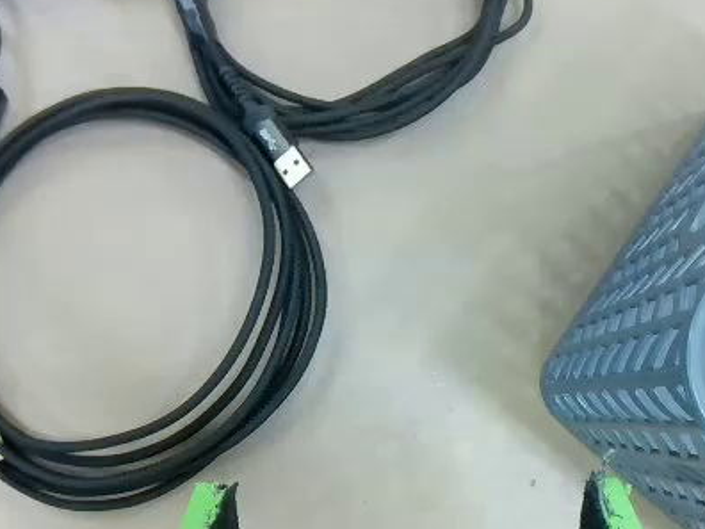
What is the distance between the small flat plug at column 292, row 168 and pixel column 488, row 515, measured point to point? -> 15.9cm
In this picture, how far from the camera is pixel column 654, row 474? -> 20.7cm
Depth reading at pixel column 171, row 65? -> 27.1cm
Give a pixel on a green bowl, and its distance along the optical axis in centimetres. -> I don't see the green bowl anywhere in the frame.
